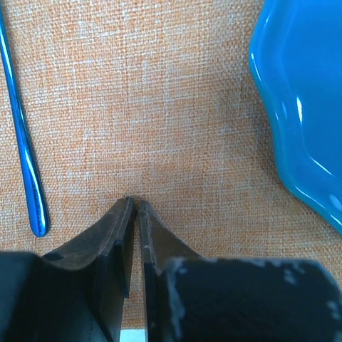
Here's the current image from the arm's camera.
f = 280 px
(1) Is the orange cloth at <147, 107> less than 10cm from the gripper's fingertips?
Solution: Yes.
